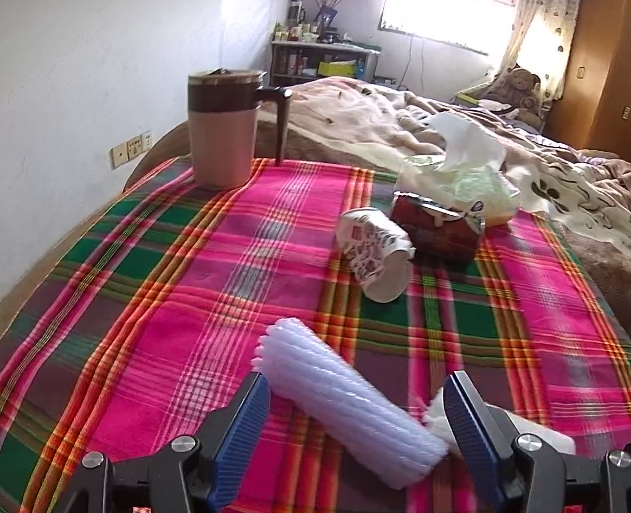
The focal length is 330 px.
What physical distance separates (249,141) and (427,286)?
0.818 feet

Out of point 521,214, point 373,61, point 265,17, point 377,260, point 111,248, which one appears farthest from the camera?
point 373,61

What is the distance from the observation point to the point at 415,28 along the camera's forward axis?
2.065 m

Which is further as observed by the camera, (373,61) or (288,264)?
(373,61)

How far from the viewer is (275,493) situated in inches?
5.16

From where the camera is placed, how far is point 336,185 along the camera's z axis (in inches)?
15.43

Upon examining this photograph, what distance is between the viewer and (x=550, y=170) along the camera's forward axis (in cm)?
70.8

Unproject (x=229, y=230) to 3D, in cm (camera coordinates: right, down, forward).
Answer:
(-8.0, -2.5, 30.4)

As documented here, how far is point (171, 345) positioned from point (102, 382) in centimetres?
5.4

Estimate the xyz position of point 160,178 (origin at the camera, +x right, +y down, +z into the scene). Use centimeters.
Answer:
(-20.0, -10.2, 38.9)

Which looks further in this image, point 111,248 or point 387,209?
point 387,209

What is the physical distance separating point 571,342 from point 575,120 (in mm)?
2248

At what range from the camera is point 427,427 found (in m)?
0.145

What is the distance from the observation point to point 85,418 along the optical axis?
0.477ft

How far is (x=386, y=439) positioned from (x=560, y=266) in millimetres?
317

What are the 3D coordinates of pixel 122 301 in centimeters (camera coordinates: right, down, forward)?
(-14.8, 3.0, 22.2)

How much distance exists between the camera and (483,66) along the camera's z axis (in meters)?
2.056

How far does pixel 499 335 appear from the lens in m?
0.224

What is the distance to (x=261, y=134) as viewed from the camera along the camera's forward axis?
0.606m

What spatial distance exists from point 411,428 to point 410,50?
2.734 m

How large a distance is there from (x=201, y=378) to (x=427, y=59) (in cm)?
272.5

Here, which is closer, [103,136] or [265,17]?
[103,136]

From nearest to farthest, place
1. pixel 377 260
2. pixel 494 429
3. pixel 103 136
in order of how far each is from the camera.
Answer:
pixel 494 429
pixel 377 260
pixel 103 136
